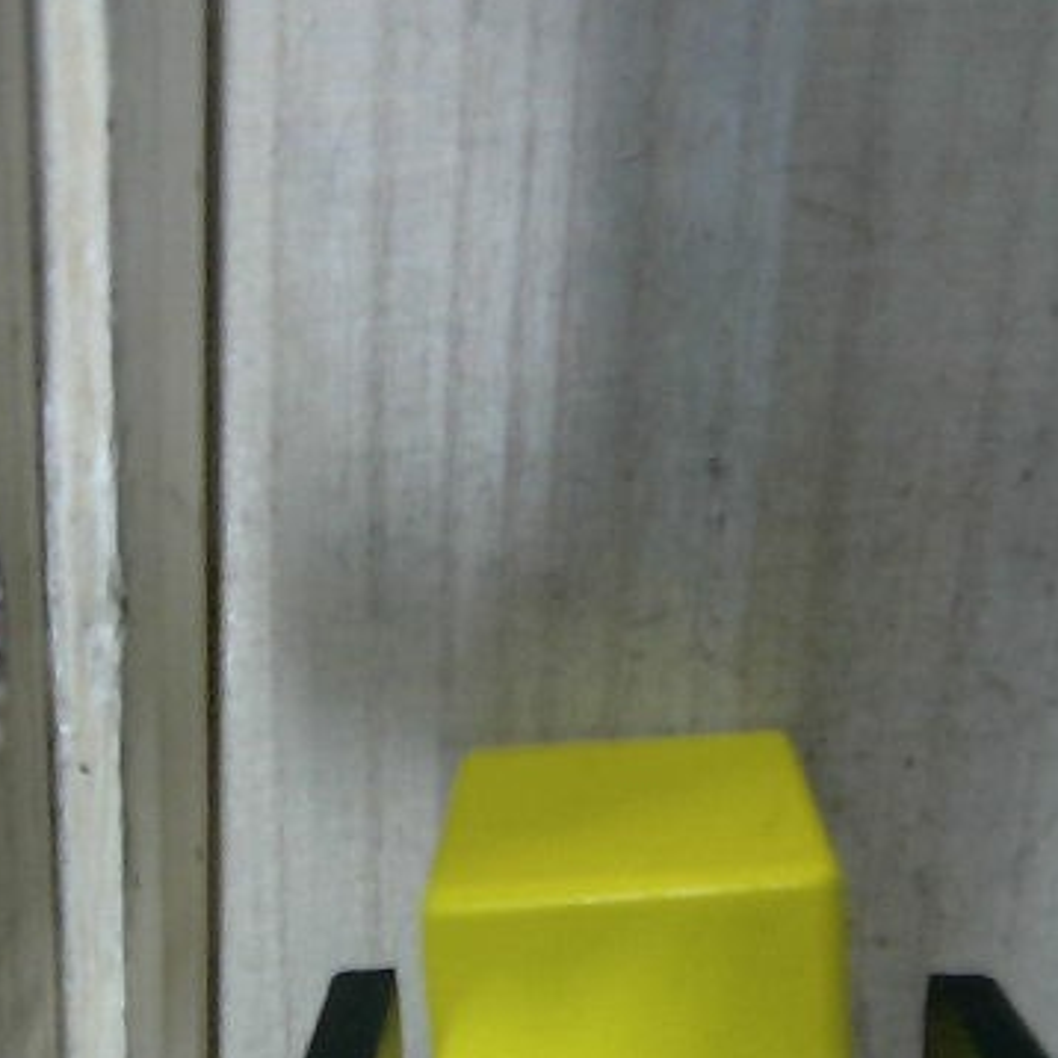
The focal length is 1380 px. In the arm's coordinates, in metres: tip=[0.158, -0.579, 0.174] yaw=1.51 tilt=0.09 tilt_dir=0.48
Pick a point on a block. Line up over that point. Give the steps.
Block: at (633, 938)
Going straight down, the gripper lands at: (643, 932)
Gap right in the image ≈ -0.002 m
Gap up in the image ≈ 0.000 m
Image right, in the arm's axes = (cos(yaw), sin(yaw)) = (cos(1.51), sin(1.51)) = (0.061, 0.998)
Image up, in the arm's axes = (-sin(yaw), cos(yaw)) = (-0.998, 0.061)
Move = gap right × image right + gap up × image up = -0.002 × (0.061, 0.998) + 0.000 × (-0.998, 0.061) = (0.000, -0.002) m
Goal = tip + move = (0.158, -0.579) + (0.000, -0.002) = (0.158, -0.581) m
Distance to move = √(0.000² + (-0.002)²) = 0.002 m
Lined up before moving (within 0.02 m)? 0.002 < 0.02, so yes
